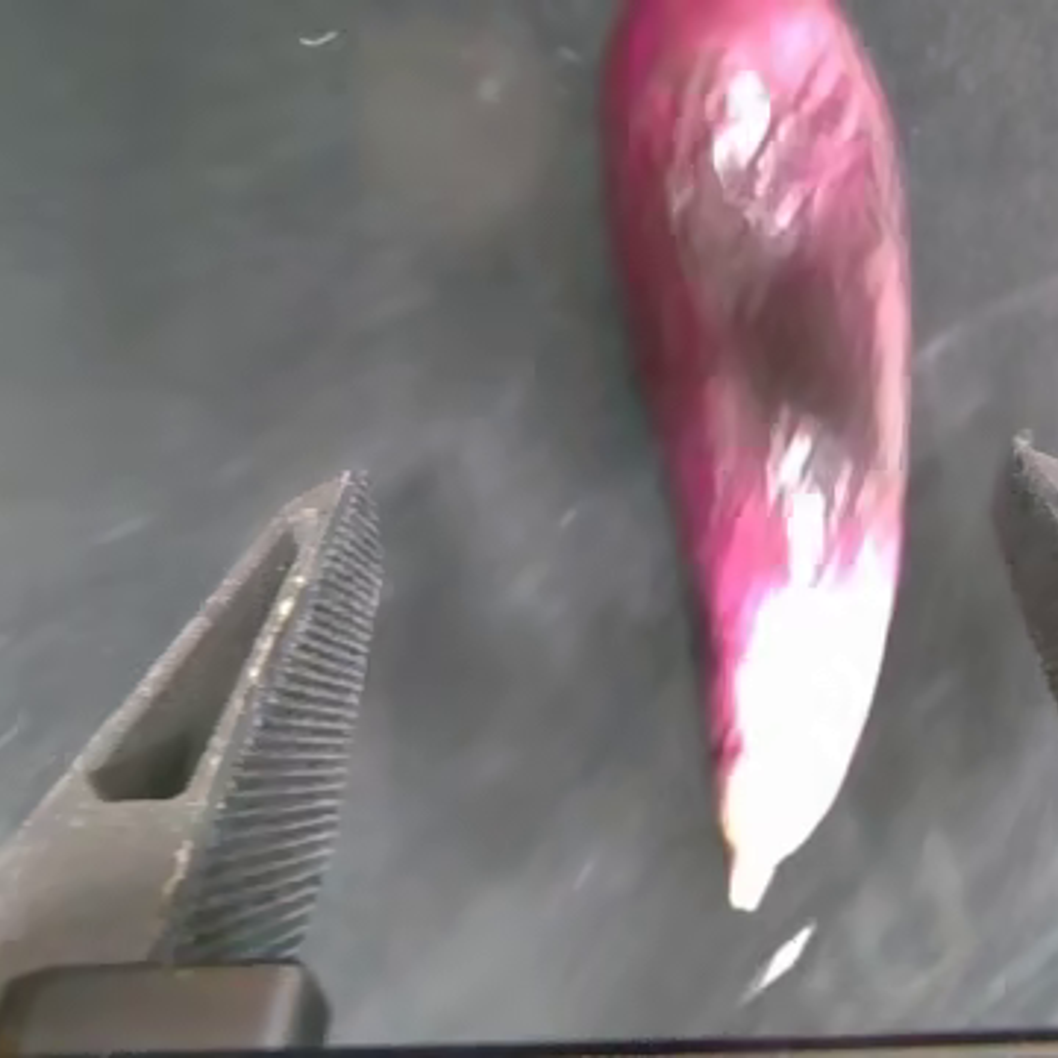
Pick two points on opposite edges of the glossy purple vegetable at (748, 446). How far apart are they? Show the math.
Real span ≈ 4.0 cm
Edges: (664, 457), (906, 427)
Apparent span = sqrt((906 - 664)^2 + (457 - 427)^2) = 244 px
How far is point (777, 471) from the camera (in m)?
0.15
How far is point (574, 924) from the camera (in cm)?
19.2
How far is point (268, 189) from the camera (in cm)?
13.7
